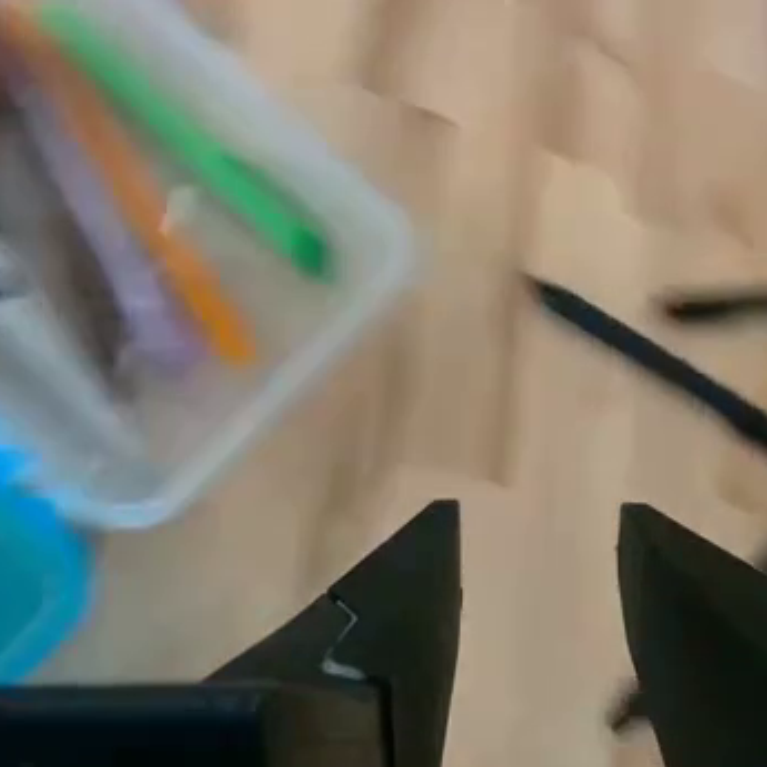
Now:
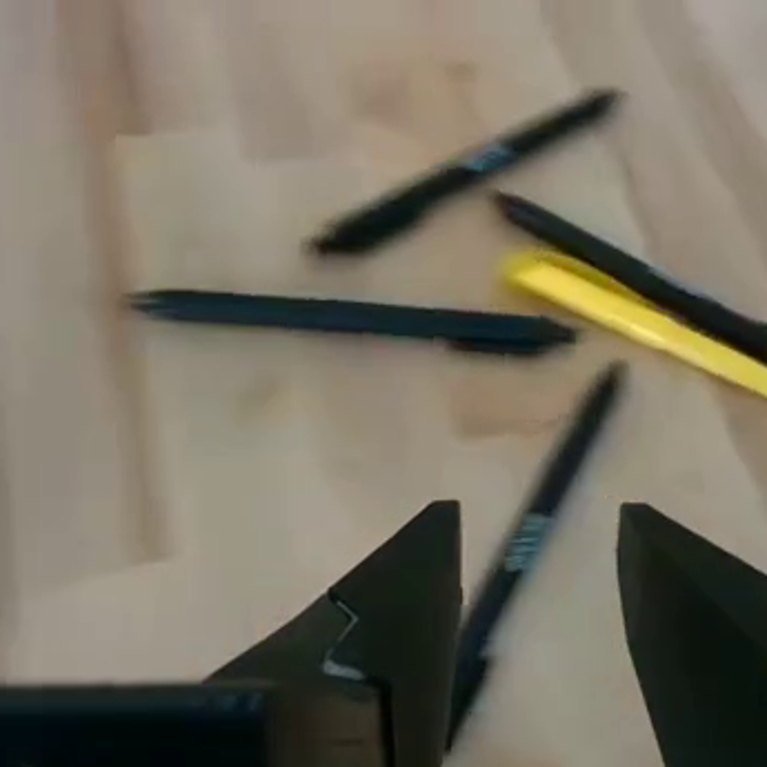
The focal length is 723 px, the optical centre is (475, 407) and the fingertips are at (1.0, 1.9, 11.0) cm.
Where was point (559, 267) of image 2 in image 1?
out of view
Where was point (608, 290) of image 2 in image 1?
out of view
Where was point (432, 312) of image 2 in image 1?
[719, 386]
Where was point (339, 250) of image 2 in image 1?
[675, 314]
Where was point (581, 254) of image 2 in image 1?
out of view
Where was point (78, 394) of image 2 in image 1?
[472, 334]
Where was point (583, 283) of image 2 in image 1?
out of view
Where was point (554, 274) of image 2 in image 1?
out of view
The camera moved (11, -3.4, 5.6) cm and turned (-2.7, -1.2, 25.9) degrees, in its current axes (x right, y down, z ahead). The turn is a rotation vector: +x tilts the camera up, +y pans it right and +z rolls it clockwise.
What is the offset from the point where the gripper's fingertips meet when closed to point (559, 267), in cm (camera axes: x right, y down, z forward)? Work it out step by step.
Same point in image 1: out of view, so can't triangulate
Estimated depth ≈ 24.9 cm
Right of the camera = (x - centre x) * depth / focal length = (559 - 475) * 24.9 / 723 = 2.9 cm
Down from the camera = (y - centre y) * depth / focal length = (267 - 407) * 24.9 / 723 = -4.8 cm
From the fingertips = (right, down, depth) - fingertips = (2.9, -4.8, 24.9) - (1.0, 1.9, 11.0) = (1.9, -6.7, 13.9) cm
If I closed now, would that point be between the fingertips? no
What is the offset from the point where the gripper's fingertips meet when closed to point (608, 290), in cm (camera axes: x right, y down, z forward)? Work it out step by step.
Same point in image 1: out of view, so can't triangulate
Estimated depth ≈ 25.1 cm
Right of the camera = (x - centre x) * depth / focal length = (608 - 475) * 25.1 / 723 = 4.6 cm
Down from the camera = (y - centre y) * depth / focal length = (290 - 407) * 25.1 / 723 = -4.1 cm
From the fingertips = (right, down, depth) - fingertips = (4.6, -4.1, 25.1) - (1.0, 1.9, 11.0) = (3.6, -6.0, 14.1) cm
If I closed now, would that point be between the fingertips? no
